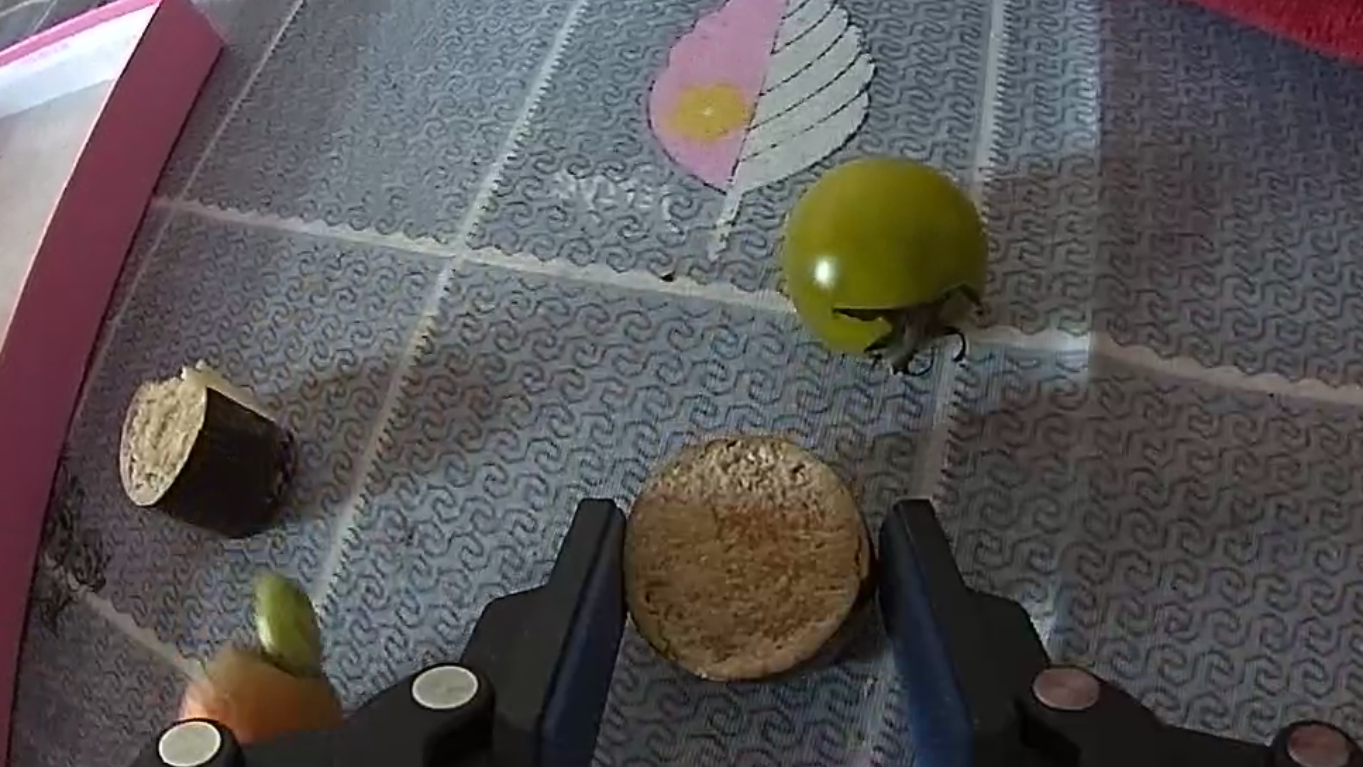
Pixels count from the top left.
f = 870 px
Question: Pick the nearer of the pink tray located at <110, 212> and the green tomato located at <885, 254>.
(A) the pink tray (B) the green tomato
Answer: (B) the green tomato

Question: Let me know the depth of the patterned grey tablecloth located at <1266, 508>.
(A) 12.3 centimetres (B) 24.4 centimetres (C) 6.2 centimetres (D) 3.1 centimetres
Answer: (A) 12.3 centimetres

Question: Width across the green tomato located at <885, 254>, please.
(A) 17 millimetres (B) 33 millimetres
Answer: (B) 33 millimetres

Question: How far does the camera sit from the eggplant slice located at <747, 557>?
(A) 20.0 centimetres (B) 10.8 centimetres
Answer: (B) 10.8 centimetres

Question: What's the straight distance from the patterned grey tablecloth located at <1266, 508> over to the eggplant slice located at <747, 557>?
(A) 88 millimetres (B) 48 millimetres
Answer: (A) 88 millimetres

